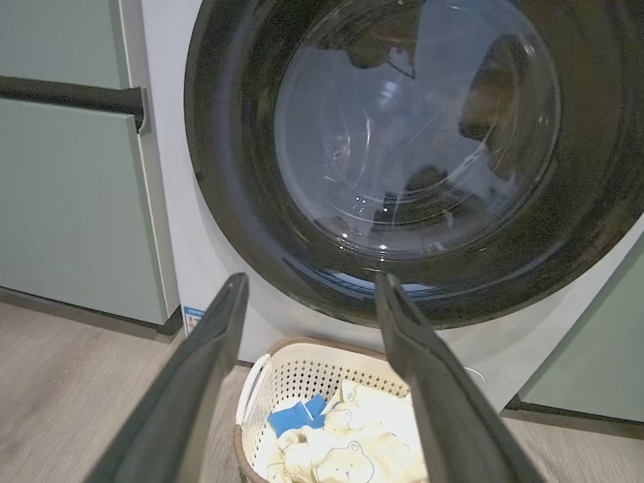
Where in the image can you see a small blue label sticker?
[192,318]

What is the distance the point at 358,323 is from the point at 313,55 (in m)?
0.35

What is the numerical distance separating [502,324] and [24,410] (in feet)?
2.68

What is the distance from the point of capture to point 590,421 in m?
0.65

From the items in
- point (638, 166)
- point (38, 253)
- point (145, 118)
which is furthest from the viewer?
point (38, 253)

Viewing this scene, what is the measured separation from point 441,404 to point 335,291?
1.298 feet

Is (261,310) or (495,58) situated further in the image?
(261,310)

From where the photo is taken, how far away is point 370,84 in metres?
0.36

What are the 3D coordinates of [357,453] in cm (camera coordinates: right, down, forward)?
(4.6, 27.2, 42.0)

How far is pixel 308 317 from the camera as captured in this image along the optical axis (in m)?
0.54

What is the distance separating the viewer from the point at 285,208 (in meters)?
0.44

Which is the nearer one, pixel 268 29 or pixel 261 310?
pixel 268 29

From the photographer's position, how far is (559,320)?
1.530 ft

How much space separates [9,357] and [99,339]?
169 millimetres

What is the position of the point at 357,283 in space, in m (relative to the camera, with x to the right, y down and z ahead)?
(0.049, 0.059, 0.454)

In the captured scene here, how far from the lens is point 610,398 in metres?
0.54

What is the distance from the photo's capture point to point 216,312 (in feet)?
0.28

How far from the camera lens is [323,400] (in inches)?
23.38
